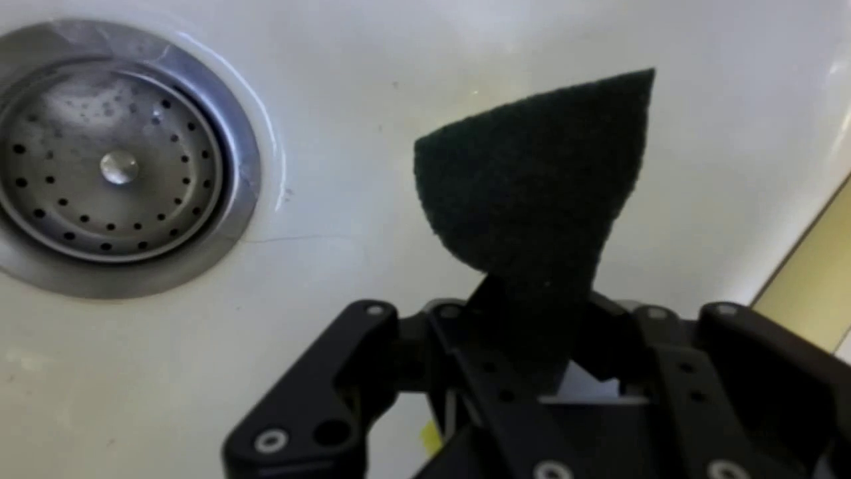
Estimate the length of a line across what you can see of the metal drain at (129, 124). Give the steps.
Real size ≈ 11.1 cm
Endpoints: (129, 27), (129, 296)
Apparent size = 296 - 27 = 269 px
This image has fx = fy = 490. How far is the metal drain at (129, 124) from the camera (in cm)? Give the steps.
Distance from the camera = focal length × real size / apparent size = 490 × 11.1 / 269 = 20.2 cm
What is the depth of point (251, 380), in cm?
23.9
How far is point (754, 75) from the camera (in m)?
0.36
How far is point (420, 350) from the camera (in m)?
0.11
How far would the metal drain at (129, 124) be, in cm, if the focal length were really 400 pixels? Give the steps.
Distance from the camera = focal length × real size / apparent size = 400 × 11.1 / 269 = 16.5 cm
